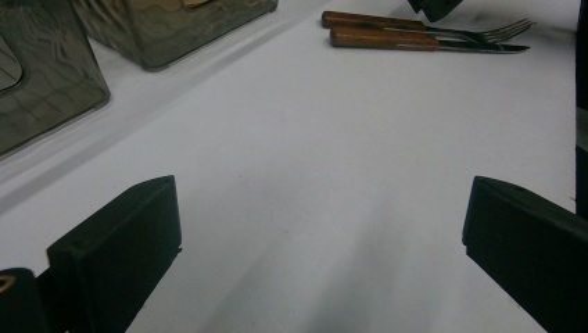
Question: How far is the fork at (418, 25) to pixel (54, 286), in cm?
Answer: 31.6 centimetres

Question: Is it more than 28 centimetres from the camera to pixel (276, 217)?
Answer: no

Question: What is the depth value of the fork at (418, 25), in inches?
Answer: 11.0 inches

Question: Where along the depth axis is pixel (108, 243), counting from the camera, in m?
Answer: 0.058 metres

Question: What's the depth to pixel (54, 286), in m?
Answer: 0.051 metres

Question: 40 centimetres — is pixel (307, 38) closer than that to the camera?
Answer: yes

